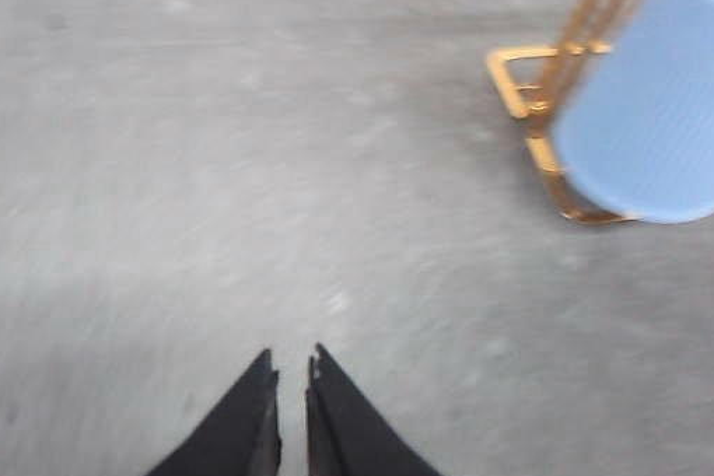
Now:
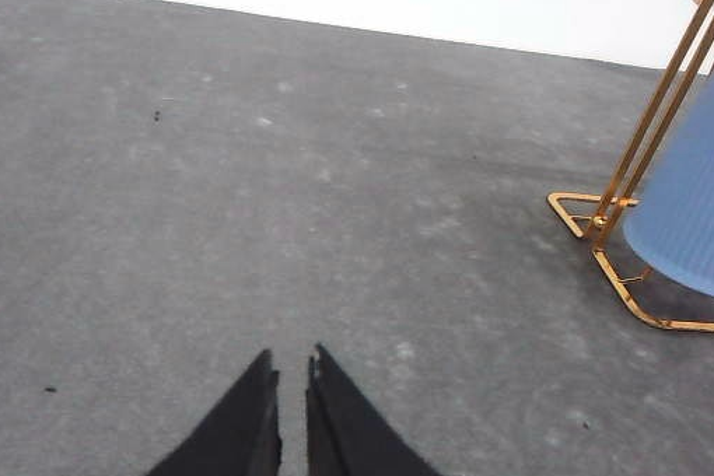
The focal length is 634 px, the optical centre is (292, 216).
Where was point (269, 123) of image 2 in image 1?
[184, 7]
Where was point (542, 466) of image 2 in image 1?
[460, 410]
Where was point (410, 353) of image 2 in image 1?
[344, 305]
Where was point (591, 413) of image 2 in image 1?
[511, 342]
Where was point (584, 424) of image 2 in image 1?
[503, 355]
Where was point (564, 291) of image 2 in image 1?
[497, 195]
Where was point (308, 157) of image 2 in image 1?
[233, 54]
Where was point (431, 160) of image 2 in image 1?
[368, 29]
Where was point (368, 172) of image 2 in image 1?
[299, 64]
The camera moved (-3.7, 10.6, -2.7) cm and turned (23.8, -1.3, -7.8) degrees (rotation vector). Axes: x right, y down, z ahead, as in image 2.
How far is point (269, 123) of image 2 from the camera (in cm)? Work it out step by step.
Match in image 1: (184, 7)
Lens distortion: small
Corrected for the turn = (184, 7) rotated by (-23.8, 1.3, 7.8) degrees = (214, 266)
Disparity in y = 266 - 123 = 143 px
Pixels from centre = 266 - 216 = 50 px
Depth = (focal length * move down - pixels from centre * move ahead) / disparity = (634 * 10.6 - 50 * (-2.7)) / 143 = (6720.4 - (-135)) / 143 = 6855.4 / 143 = 47.9 cm
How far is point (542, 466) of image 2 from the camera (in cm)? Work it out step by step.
Match in image 1: (460, 410)
Lens distortion: small
Corrected for the turn = (460, 410) rotated by (-23.8, 1.3, 7.8) degrees = (467, 798)
Disparity in y = 798 - 466 = 332 px
Pixels from centre = 798 - 216 = 582 px
Depth = (focal length * move down - pixels from centre * move ahead) / disparity = (634 * 10.6 - 582 * (-2.7)) / 332 = (6720.4 - (-1571.4)) / 332 = 8291.8 / 332 = 25.0 cm
